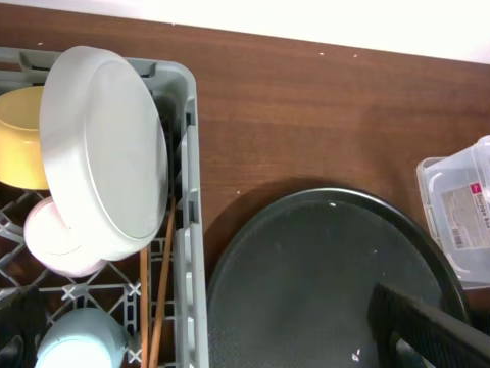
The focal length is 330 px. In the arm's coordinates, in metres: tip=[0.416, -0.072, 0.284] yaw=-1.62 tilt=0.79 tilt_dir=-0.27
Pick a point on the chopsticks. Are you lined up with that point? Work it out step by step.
Chopsticks: pixel (160, 297)
Going straight down, the gripper lands at: (150, 292)
Error right in the picture ≈ 0.010 m
Error up in the picture ≈ -0.006 m
Picture right, in the arm's axes = (cos(yaw), sin(yaw)) = (cos(-1.62), sin(-1.62)) = (-0.049, -0.999)
Picture up, in the arm's axes = (-sin(yaw), cos(yaw)) = (0.999, -0.049)
Move = error right * picture right + error up * picture up = 0.010 * (-0.049, -0.999) + (-0.006) * (0.999, -0.049) = (-0.006, -0.010) m
Goal = tip + move = (0.416, -0.072) + (-0.006, -0.010) = (0.410, -0.082) m
Length of the move = sqrt((-0.006)^2 + (-0.010)^2) = 0.012 m
Lined up (within 0.02 m)? 0.012 < 0.02, so yes
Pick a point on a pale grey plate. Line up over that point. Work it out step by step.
Pale grey plate: pixel (107, 153)
Going straight down, the gripper lands at: (150, 292)
Error right in the picture ≈ -0.045 m
Error up in the picture ≈ 0.097 m
Picture right, in the arm's axes = (cos(yaw), sin(yaw)) = (cos(-1.62), sin(-1.62)) = (-0.049, -0.999)
Picture up, in the arm's axes = (-sin(yaw), cos(yaw)) = (0.999, -0.049)
Move = error right * picture right + error up * picture up = -0.045 * (-0.049, -0.999) + 0.097 * (0.999, -0.049) = (0.099, 0.040) m
Goal = tip + move = (0.416, -0.072) + (0.099, 0.040) = (0.515, -0.032) m
Length of the move = sqrt(0.099^2 + 0.040^2) = 0.107 m
Already lined up (within 0.02 m)? 0.107 >= 0.02, so no
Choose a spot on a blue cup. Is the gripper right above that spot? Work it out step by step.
Blue cup: pixel (81, 342)
Going straight down, the gripper lands at: (150, 292)
Error right in the picture ≈ -0.055 m
Error up in the picture ≈ -0.037 m
Picture right, in the arm's axes = (cos(yaw), sin(yaw)) = (cos(-1.62), sin(-1.62)) = (-0.049, -0.999)
Picture up, in the arm's axes = (-sin(yaw), cos(yaw)) = (0.999, -0.049)
Move = error right * picture right + error up * picture up = -0.055 * (-0.049, -0.999) + (-0.037) * (0.999, -0.049) = (-0.034, 0.057) m
Goal = tip + move = (0.416, -0.072) + (-0.034, 0.057) = (0.382, -0.015) m
Length of the move = sqrt((-0.034)^2 + 0.057^2) = 0.066 m
Lined up (within 0.02 m)? 0.066 >= 0.02, so no
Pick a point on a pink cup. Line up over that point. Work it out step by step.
Pink cup: pixel (50, 245)
Going straight down, the gripper lands at: (150, 292)
Error right in the picture ≈ -0.086 m
Error up in the picture ≈ 0.034 m
Picture right, in the arm's axes = (cos(yaw), sin(yaw)) = (cos(-1.62), sin(-1.62)) = (-0.049, -0.999)
Picture up, in the arm's axes = (-sin(yaw), cos(yaw)) = (0.999, -0.049)
Move = error right * picture right + error up * picture up = -0.086 * (-0.049, -0.999) + 0.034 * (0.999, -0.049) = (0.038, 0.084) m
Goal = tip + move = (0.416, -0.072) + (0.038, 0.084) = (0.454, 0.012) m
Length of the move = sqrt(0.038^2 + 0.084^2) = 0.092 m
Already lined up (within 0.02 m)? 0.092 >= 0.02, so no
